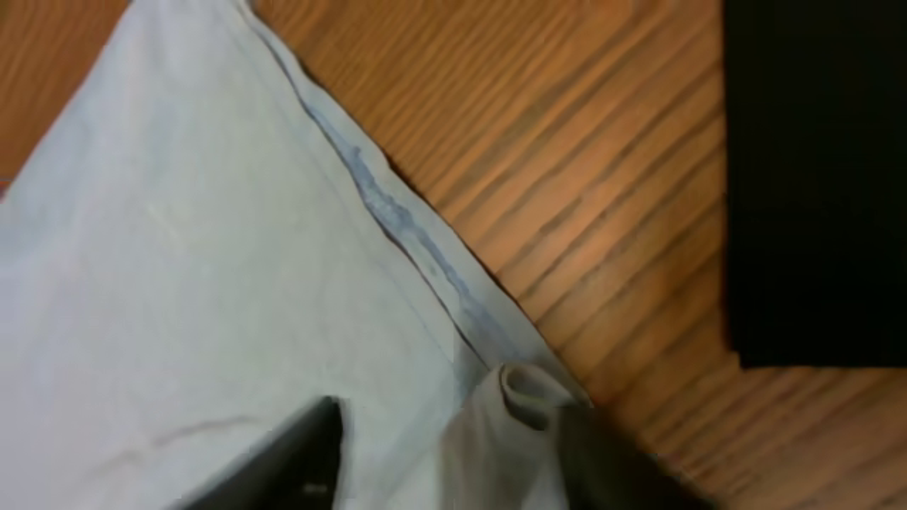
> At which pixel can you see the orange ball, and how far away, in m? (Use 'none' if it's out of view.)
none
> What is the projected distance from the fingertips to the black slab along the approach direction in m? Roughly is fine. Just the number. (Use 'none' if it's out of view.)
0.04
